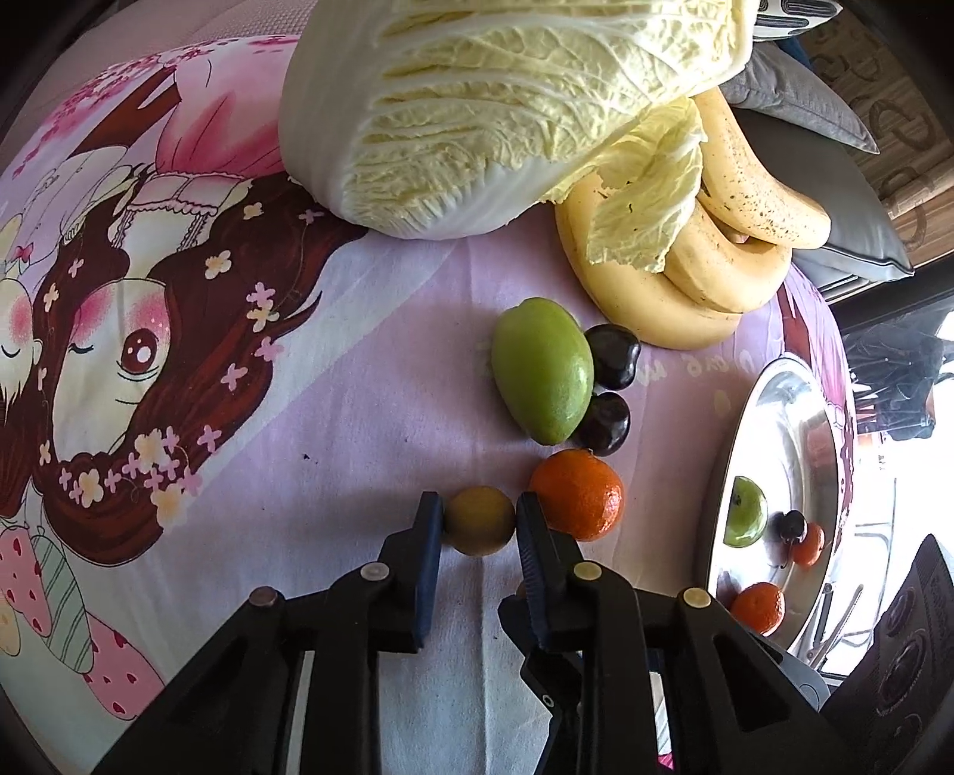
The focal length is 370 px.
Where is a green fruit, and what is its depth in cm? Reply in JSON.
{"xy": [541, 359], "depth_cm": 12.2}
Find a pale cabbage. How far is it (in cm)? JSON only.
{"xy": [432, 119], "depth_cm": 6.5}
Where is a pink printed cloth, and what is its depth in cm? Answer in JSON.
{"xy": [239, 380], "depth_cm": 11.5}
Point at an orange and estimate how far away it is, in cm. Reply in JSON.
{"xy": [578, 488], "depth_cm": 12.3}
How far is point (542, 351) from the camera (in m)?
0.122
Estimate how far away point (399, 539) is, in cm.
9.6
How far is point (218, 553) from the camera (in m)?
0.103
